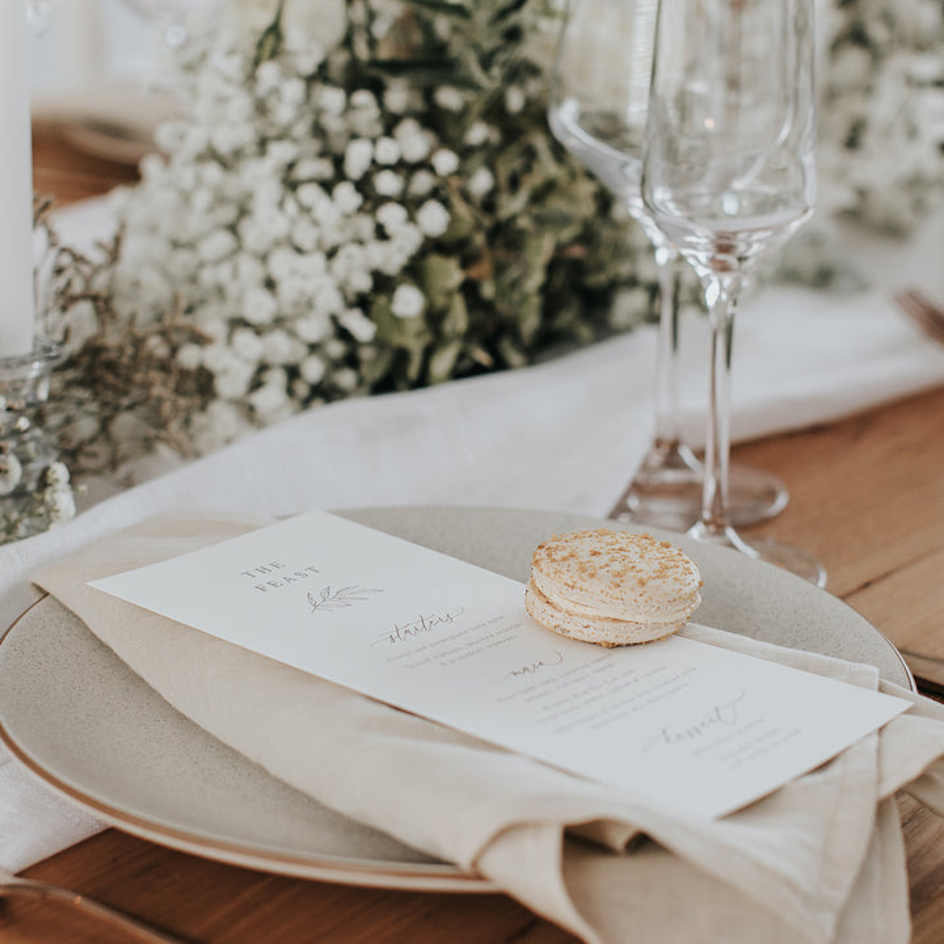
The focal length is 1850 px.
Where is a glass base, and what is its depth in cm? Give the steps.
Location: (683, 492)
Edge pixels: (627, 489), (788, 494)
Span in the image = sqrt((788 - 627)^2 + (494 - 489)^2) = 161 px
Actual span ≈ 6.2 cm
Depth = focal length * actual span / span in the image = 1850 * 6.2 / 161 = 71.2 cm
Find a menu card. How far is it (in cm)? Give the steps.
Location: (511, 662)
Edge pixels: (92, 584), (833, 754)
Span in the image = sqrt((833 - 92)^2 + (754 - 584)^2) = 760 px
Actual span ≈ 19.2 cm
Depth = focal length * actual span / span in the image = 1850 * 19.2 / 760 = 46.7 cm
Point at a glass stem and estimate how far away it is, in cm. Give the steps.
Location: (720, 400)
Edge pixels: (712, 534), (725, 272)
Span in the image = sqrt((725 - 712)^2 + (534 - 272)^2) = 262 px
Actual span ≈ 8.8 cm
Depth = focal length * actual span / span in the image = 1850 * 8.8 / 262 = 62.1 cm
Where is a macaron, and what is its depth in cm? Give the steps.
Location: (611, 586)
Edge pixels: (529, 582), (699, 593)
Span in the image = sqrt((699 - 529)^2 + (593 - 582)^2) = 170 px
Actual span ≈ 4.5 cm
Depth = focal length * actual span / span in the image = 1850 * 4.5 / 170 = 49.0 cm
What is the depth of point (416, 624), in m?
0.493
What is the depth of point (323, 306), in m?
0.718
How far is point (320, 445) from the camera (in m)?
0.686
